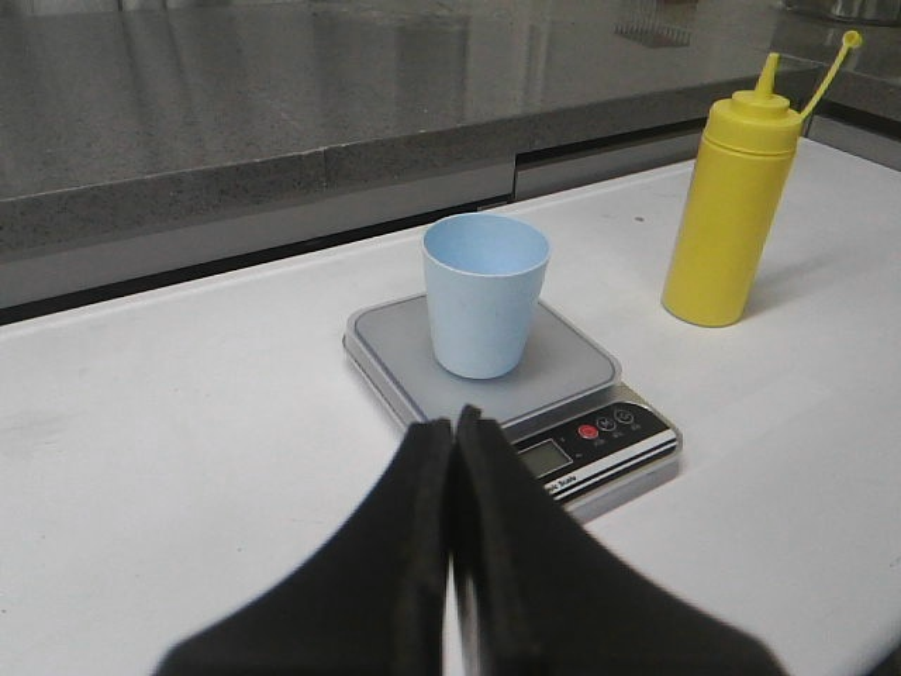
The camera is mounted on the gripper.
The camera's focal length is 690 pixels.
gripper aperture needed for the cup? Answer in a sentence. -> Measured across, the cup comes to 2.5 inches.
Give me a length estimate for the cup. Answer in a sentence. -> The real-world length of the cup comes to approximately 4.1 inches.
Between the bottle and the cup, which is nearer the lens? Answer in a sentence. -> From the camera's viewpoint, the closer of the cup and the bottle is the cup.
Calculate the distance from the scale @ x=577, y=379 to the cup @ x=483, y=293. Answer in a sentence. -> Measured in 3D, the distance from the scale to the cup is 3.9 inches.
